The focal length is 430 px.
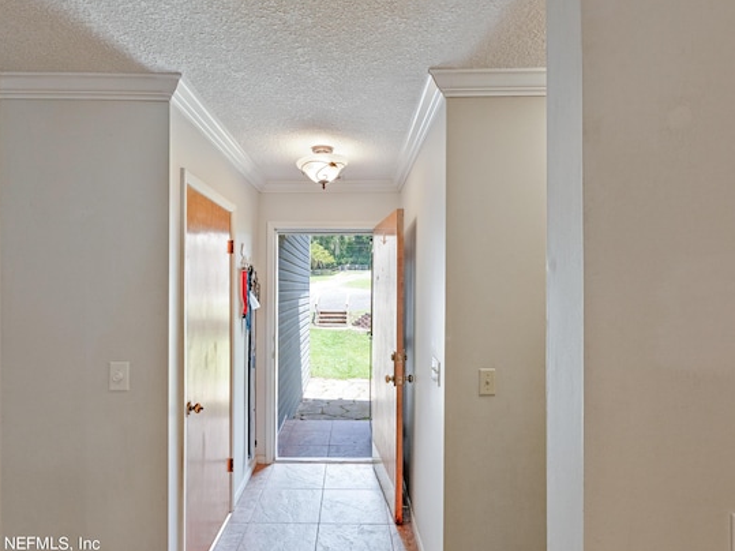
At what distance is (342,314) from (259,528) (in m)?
5.96

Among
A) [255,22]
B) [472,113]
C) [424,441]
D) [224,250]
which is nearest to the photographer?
[255,22]

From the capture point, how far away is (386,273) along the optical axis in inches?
119

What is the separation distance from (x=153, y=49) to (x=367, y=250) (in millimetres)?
6236

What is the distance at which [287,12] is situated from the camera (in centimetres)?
139

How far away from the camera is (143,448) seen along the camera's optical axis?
189 centimetres

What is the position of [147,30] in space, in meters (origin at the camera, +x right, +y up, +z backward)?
(-0.76, 0.85, -1.53)

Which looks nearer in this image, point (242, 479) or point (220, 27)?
point (220, 27)

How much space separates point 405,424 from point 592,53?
280cm

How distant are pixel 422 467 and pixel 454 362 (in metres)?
0.90

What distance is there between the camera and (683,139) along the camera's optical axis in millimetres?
672

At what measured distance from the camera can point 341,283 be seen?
28.6 ft

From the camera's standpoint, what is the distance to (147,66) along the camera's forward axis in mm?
1790

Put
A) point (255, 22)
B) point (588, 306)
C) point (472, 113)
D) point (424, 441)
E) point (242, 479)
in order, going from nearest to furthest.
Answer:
1. point (588, 306)
2. point (255, 22)
3. point (472, 113)
4. point (424, 441)
5. point (242, 479)

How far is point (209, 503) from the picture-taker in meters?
2.41

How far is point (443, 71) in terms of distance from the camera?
1742mm

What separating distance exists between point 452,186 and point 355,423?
357 cm

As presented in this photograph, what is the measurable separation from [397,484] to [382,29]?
8.05ft

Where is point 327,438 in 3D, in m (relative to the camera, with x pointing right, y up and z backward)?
(-0.39, -1.62, -4.23)

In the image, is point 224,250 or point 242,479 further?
point 242,479

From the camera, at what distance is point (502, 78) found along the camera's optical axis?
1.75 meters

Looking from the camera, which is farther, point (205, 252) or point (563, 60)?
point (205, 252)

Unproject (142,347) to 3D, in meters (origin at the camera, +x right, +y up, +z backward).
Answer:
(-0.98, -0.31, -1.91)
